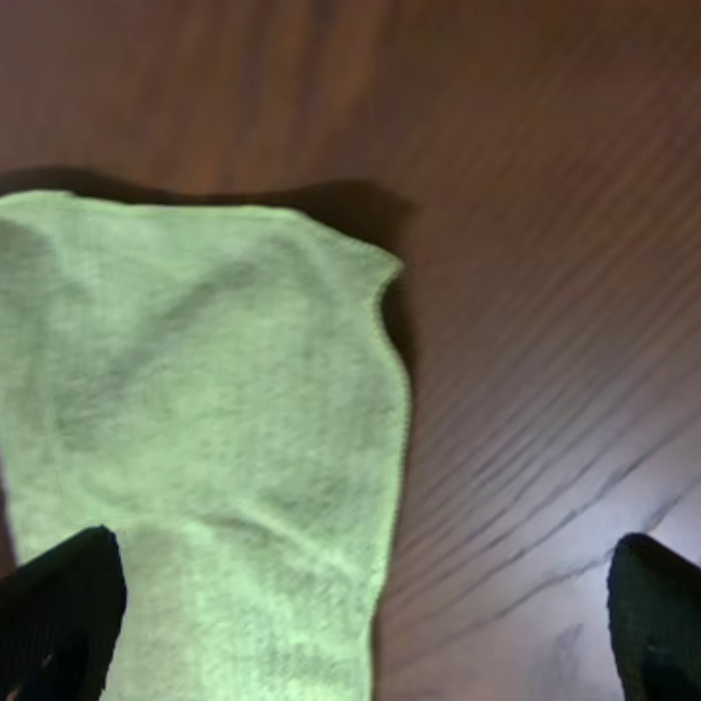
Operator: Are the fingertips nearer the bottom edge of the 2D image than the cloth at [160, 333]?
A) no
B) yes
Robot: B)
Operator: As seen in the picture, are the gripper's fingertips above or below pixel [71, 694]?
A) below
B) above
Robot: B)
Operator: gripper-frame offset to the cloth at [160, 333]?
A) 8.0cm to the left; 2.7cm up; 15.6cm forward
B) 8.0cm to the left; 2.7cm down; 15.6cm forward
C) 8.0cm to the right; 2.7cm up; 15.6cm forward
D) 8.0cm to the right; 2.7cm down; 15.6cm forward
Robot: B)
